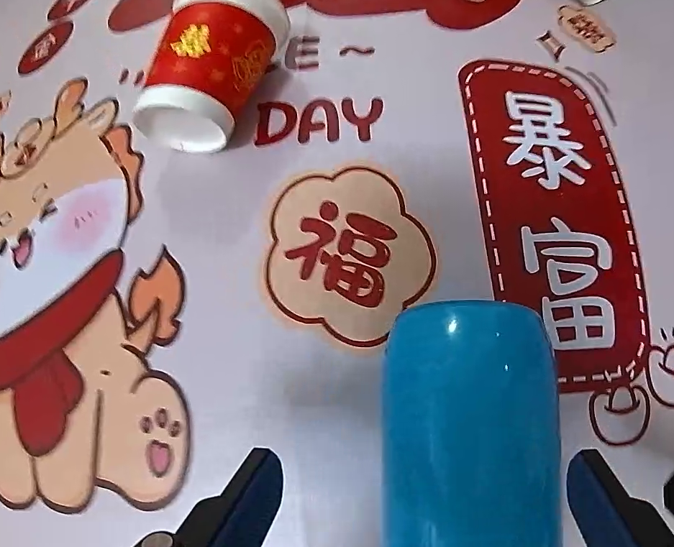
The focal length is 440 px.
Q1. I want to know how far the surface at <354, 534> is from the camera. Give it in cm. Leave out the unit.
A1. 17.4

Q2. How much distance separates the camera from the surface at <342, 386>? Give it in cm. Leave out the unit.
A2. 19.5

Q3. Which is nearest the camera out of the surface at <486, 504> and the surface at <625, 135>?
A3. surface at <486, 504>

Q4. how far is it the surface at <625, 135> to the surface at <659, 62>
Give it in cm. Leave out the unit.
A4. 11.8

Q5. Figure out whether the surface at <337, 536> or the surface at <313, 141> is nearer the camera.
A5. surface at <337, 536>

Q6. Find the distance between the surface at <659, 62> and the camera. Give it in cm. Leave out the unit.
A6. 26.9

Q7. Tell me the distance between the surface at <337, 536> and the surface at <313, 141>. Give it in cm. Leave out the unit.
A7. 19.9

